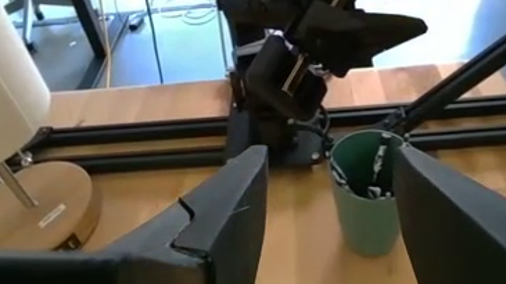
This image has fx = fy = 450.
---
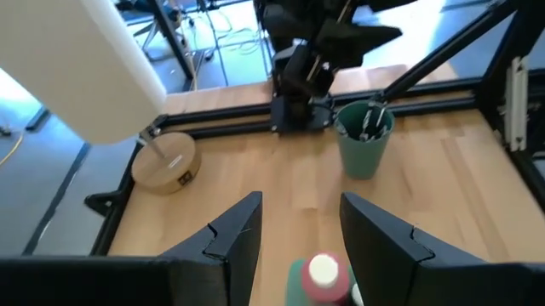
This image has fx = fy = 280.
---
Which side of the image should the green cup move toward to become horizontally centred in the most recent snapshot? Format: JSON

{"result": "left"}

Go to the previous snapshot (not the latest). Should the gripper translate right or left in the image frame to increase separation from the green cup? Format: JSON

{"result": "left"}

